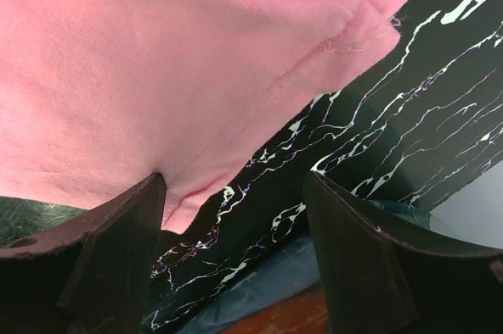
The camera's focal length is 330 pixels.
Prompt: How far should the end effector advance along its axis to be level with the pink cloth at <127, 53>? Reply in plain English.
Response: For the fingertips to be even with the pink cloth at <127, 53>, the arm must advance 7 mm.

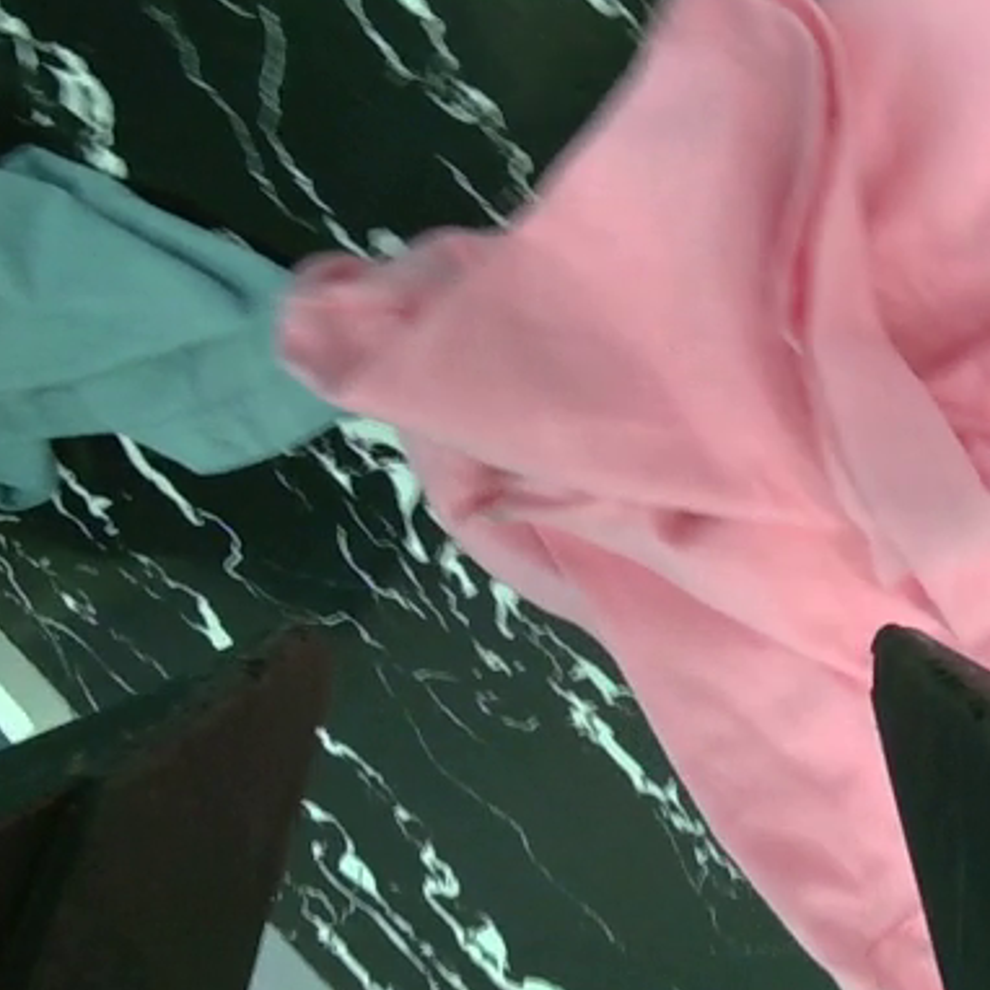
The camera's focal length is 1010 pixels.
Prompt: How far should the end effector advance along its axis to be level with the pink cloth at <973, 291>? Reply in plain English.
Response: For the fingertips to be even with the pink cloth at <973, 291>, the arm must advance 93 mm.

